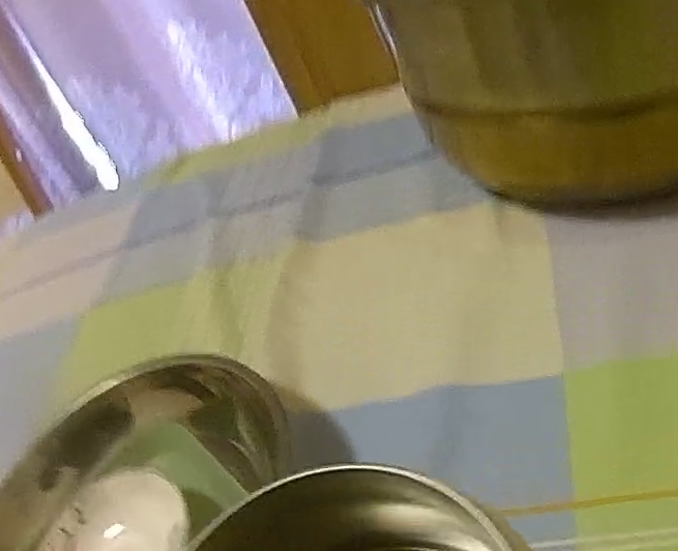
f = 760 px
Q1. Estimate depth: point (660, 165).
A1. 36.7 centimeters

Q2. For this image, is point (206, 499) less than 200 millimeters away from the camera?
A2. nope

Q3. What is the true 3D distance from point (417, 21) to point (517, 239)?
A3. 13.3 centimeters

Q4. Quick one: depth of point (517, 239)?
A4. 42.2 centimeters

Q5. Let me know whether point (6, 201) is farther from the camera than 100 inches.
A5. nope

